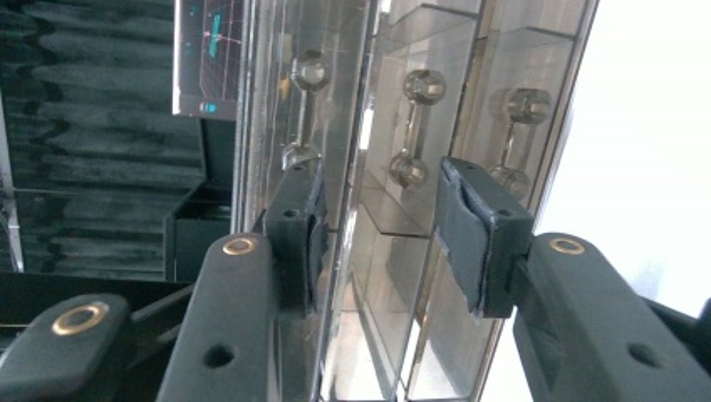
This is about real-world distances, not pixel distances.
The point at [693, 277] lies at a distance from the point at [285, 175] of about 10 centimetres.
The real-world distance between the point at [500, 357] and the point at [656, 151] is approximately 9 centimetres.
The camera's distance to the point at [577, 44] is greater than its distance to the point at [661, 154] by 2 centimetres.
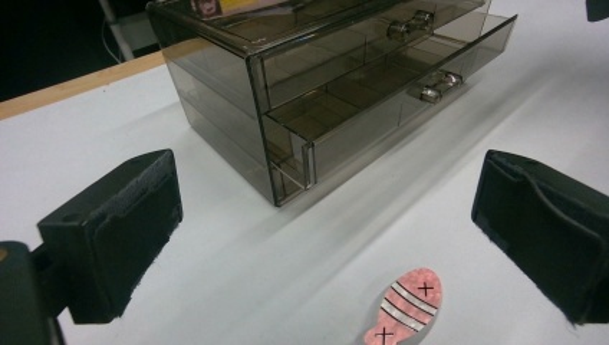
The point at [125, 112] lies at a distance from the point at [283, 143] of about 22 centimetres.
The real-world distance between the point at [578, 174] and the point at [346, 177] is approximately 16 centimetres.
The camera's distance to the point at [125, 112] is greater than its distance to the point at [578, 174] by 10 centimetres.
